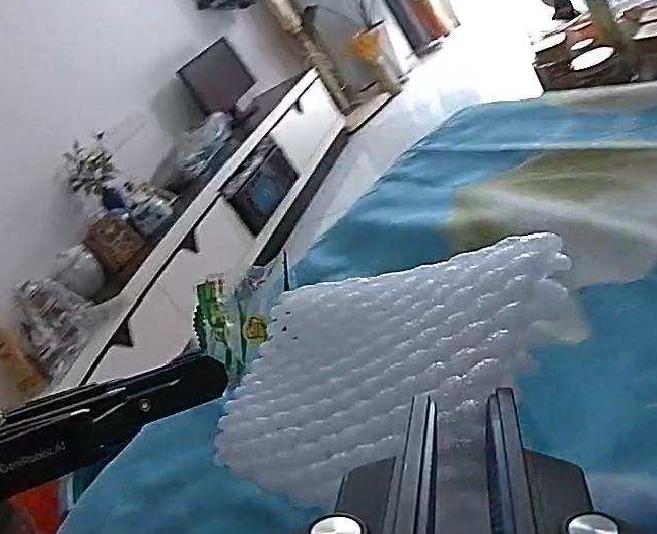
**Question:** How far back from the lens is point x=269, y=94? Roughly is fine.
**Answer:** The z-distance from the camera to point x=269, y=94 is 2.98 meters.

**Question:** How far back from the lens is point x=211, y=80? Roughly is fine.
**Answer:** The z-distance from the camera to point x=211, y=80 is 2.78 meters.

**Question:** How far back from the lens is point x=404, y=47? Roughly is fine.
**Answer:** The z-distance from the camera to point x=404, y=47 is 3.50 meters.

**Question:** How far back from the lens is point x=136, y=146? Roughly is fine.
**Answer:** The z-distance from the camera to point x=136, y=146 is 2.45 meters.

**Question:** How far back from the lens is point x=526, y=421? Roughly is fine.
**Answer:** The z-distance from the camera to point x=526, y=421 is 0.21 meters.

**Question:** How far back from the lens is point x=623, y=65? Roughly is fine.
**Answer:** The z-distance from the camera to point x=623, y=65 is 0.93 meters.

